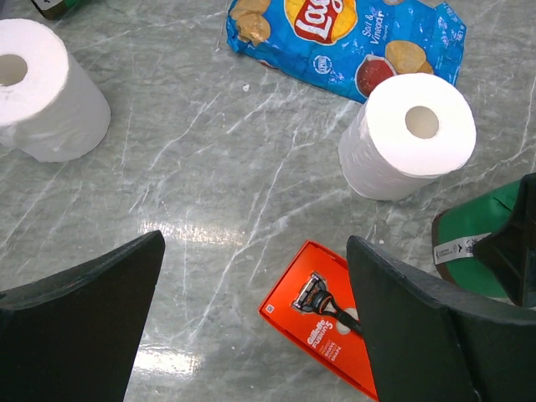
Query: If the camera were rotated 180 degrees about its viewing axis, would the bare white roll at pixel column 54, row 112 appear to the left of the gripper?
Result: No
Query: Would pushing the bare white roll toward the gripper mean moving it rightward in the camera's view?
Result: Yes
